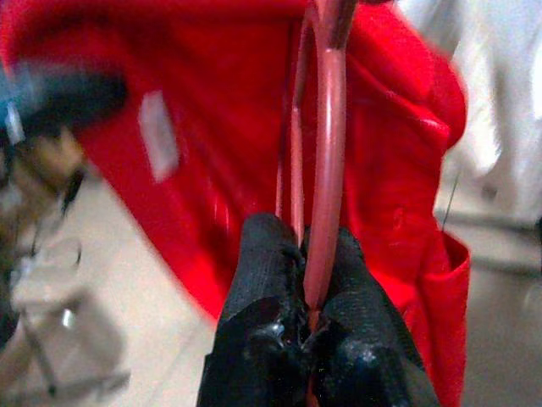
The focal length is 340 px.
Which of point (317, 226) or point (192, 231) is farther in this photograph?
point (192, 231)

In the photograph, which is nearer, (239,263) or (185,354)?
(239,263)

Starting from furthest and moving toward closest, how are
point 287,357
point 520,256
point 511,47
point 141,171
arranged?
1. point 520,256
2. point 511,47
3. point 141,171
4. point 287,357

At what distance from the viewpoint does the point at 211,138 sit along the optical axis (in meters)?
0.168

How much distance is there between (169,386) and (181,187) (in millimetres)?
911

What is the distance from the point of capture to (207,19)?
12.9cm

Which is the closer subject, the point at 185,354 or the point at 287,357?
the point at 287,357

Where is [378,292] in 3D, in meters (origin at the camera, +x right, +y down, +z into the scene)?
(0.020, 0.017, 0.063)

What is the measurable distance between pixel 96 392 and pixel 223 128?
3.570 feet

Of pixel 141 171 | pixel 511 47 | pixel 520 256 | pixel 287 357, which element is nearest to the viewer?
pixel 287 357

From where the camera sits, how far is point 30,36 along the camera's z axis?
0.402 feet

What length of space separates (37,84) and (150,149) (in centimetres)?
5.0

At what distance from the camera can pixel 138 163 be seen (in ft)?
0.542

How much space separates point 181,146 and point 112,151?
32 millimetres

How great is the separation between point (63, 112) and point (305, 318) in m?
0.126

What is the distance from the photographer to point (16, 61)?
126mm

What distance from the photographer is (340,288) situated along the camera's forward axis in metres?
0.064

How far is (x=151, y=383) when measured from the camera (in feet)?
3.032

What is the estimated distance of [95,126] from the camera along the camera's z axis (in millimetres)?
149

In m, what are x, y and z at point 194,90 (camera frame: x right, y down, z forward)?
(-0.034, -0.049, 0.153)

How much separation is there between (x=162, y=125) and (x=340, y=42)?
11.6 centimetres

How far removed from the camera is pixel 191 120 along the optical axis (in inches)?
6.34

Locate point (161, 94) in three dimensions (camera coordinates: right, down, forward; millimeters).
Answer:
(-48, -47, 152)
